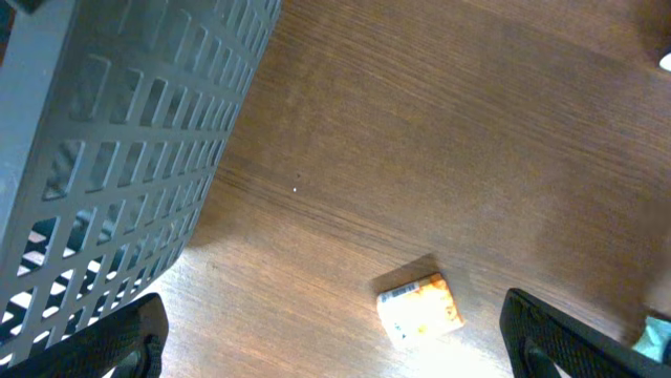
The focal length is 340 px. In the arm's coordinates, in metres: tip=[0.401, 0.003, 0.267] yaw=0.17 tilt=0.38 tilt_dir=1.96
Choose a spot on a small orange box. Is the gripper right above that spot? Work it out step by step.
Small orange box: pixel (420, 309)
Spot straight below the gripper: (357, 200)
Gap right in the picture ≈ 0.068 m
Gap up in the picture ≈ -0.108 m
Picture right, in the arm's axes = (cos(yaw), sin(yaw)) = (cos(0.17), sin(0.17)) = (0.986, 0.169)
Picture up, in the arm's axes = (-sin(yaw), cos(yaw)) = (-0.169, 0.986)
Move = gap right × picture right + gap up × picture up = 0.068 × (0.986, 0.169) + (-0.108) × (-0.169, 0.986) = (0.085, -0.095) m
New position = tip + move = (0.401, 0.003) + (0.085, -0.095) = (0.486, -0.092) m
Length of the move = √(0.085² + (-0.095)²) = 0.127 m
Lined up (within 0.02 m)? 0.127 ≥ 0.02, so no
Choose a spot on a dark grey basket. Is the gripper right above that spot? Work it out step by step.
Dark grey basket: pixel (105, 158)
Spot straight below the gripper: (357, 200)
Gap right in the picture ≈ -0.118 m
Gap up in the picture ≈ 0.042 m
Picture right, in the arm's axes = (cos(yaw), sin(yaw)) = (cos(0.17), sin(0.17)) = (0.986, 0.169)
Picture up, in the arm's axes = (-sin(yaw), cos(yaw)) = (-0.169, 0.986)
Move = gap right × picture right + gap up × picture up = -0.118 × (0.986, 0.169) + 0.042 × (-0.169, 0.986) = (-0.123, 0.021) m
New position = tip + move = (0.401, 0.003) + (-0.123, 0.021) = (0.278, 0.024) m
Length of the move = √((-0.123)² + 0.021²) = 0.125 m
Lined up (within 0.02 m)? 0.125 ≥ 0.02, so no
